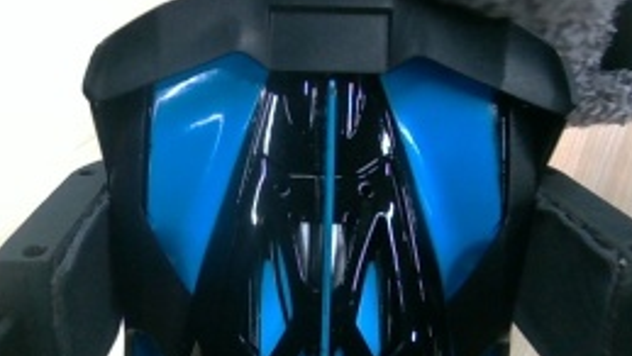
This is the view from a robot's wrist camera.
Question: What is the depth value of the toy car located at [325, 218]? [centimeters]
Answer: 7cm.

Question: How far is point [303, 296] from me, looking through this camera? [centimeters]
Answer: 7cm.

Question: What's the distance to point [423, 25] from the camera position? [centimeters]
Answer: 7cm.

